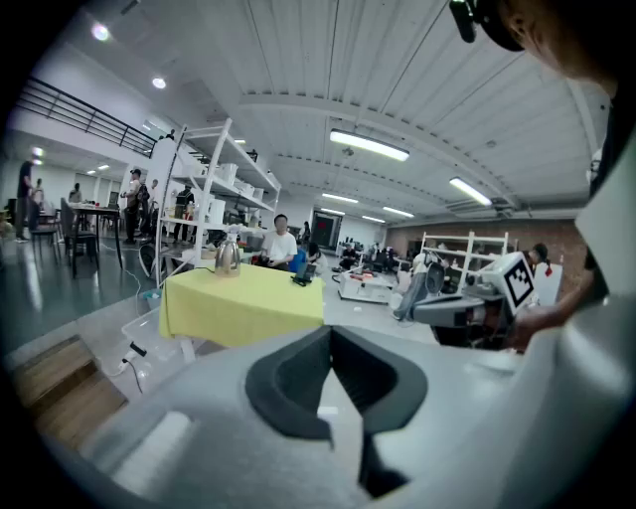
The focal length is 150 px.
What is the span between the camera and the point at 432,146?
1606 mm

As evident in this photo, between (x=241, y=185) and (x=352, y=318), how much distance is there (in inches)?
91.29

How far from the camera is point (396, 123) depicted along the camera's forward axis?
5.078 feet

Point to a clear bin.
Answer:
(149, 338)

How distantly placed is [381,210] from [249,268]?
516.0cm

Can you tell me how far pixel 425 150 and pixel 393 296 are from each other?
2.718m

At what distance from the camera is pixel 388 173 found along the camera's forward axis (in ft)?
10.586

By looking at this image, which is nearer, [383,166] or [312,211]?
[383,166]

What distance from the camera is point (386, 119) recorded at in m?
1.534

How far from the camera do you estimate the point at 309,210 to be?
18.084 feet

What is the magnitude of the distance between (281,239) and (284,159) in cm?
245.7

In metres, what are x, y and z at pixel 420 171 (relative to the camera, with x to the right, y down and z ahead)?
(2.029, -1.711, 2.657)

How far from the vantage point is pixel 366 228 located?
18.045ft

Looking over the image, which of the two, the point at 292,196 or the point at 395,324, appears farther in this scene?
the point at 292,196

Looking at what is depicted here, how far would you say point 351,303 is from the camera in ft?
8.661

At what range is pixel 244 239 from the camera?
93.53 inches

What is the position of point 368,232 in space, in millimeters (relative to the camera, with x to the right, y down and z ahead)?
(1612, -741, 5511)

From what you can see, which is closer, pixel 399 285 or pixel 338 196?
pixel 399 285
